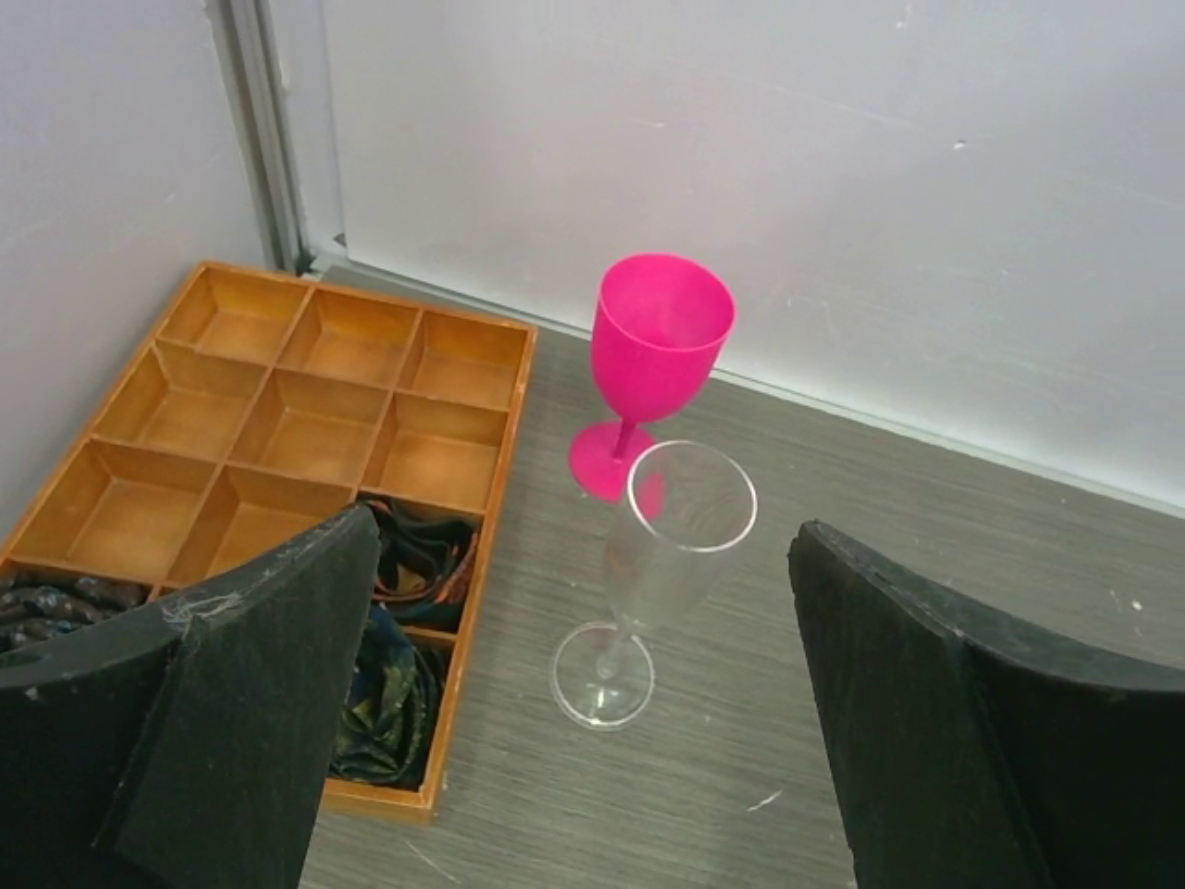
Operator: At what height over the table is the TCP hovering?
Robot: 316mm.
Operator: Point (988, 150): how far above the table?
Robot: 234mm.
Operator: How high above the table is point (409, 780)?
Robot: 45mm.
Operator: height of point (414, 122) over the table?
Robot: 140mm.
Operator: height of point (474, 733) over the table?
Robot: 0mm.
